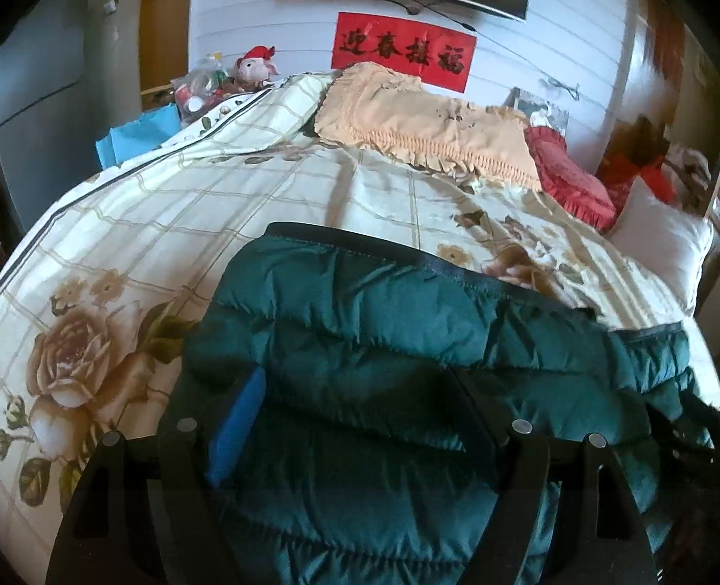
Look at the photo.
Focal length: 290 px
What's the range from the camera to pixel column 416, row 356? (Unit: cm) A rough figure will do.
12 centimeters
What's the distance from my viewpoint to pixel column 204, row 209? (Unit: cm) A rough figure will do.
33 centimeters
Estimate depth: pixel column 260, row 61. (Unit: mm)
724 millimeters
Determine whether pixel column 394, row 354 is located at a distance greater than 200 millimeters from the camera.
no
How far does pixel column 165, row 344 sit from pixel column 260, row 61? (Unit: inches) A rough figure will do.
41 inches
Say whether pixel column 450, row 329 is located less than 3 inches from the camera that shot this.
no
